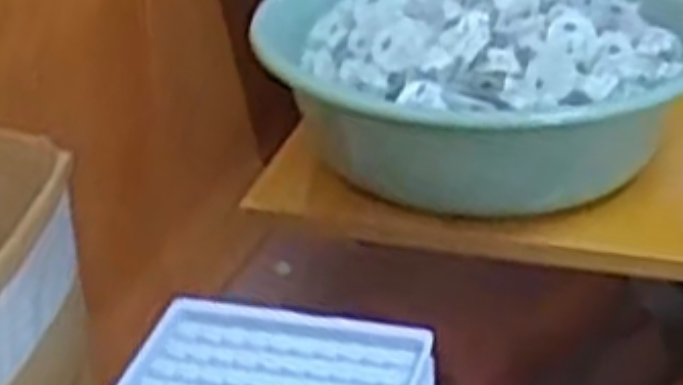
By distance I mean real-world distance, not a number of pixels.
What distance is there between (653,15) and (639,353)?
0.533 metres

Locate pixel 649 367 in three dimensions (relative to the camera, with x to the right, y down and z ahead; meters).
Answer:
(0.311, 0.177, 1.347)

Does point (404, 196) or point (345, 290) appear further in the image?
point (345, 290)

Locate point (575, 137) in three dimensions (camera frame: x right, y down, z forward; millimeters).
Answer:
(139, -33, 801)

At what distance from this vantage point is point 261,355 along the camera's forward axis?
25.12 inches

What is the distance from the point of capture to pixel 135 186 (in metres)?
1.603

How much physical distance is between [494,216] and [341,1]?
186 millimetres

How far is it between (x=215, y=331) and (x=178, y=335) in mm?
17

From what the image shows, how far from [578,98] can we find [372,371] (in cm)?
27.5

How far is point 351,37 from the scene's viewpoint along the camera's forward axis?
89.7cm

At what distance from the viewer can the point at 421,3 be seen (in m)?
0.908

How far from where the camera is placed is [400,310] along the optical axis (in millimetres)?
1321

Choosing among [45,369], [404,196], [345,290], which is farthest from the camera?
[345,290]

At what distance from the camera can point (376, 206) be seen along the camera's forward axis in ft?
2.799

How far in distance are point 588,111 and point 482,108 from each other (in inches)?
2.48

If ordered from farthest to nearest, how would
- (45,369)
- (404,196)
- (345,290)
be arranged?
(345,290), (404,196), (45,369)

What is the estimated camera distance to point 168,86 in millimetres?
1517

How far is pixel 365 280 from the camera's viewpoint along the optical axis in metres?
1.289

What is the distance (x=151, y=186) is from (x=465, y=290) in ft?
1.605

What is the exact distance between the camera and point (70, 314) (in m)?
0.617

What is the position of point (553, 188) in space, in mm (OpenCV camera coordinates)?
(135, -3, 861)

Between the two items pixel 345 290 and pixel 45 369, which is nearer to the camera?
pixel 45 369
